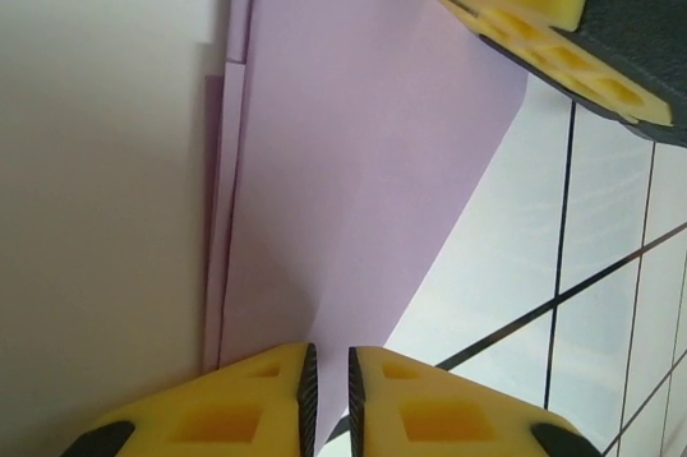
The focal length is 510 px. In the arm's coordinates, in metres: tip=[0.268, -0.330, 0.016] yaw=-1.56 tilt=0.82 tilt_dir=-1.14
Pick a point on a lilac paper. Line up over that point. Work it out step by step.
Lilac paper: pixel (379, 114)
Spot straight below the gripper: (304, 353)
Gap right in the picture ≈ 0.021 m
Gap up in the picture ≈ 0.047 m
Picture right, in the arm's axes = (cos(yaw), sin(yaw)) = (cos(-1.56), sin(-1.56)) = (0.011, -1.000)
Picture up, in the arm's axes = (-sin(yaw), cos(yaw)) = (1.000, 0.011)
Move = gap right * picture right + gap up * picture up = 0.021 * (0.011, -1.000) + 0.047 * (1.000, 0.011) = (0.047, -0.020) m
New position = tip + move = (0.268, -0.330) + (0.047, -0.020) = (0.315, -0.350) m
Distance to move = sqrt(0.047^2 + (-0.020)^2) = 0.051 m
Lined up to begin with (within 0.02 m)? 0.051 >= 0.02, so no
